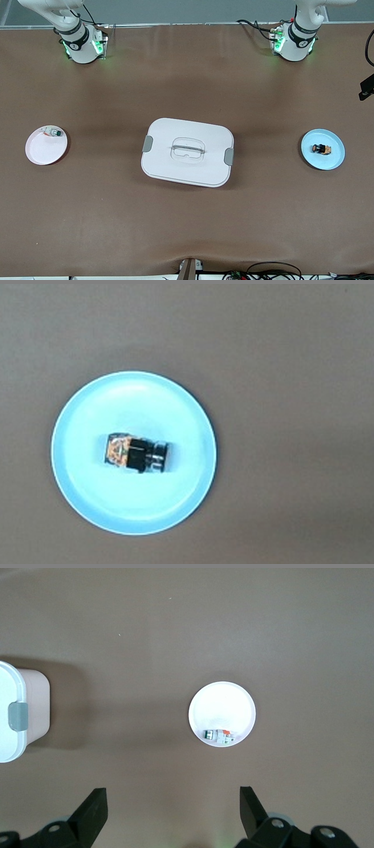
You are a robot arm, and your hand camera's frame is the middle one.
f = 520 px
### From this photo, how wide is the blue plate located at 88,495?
187 millimeters

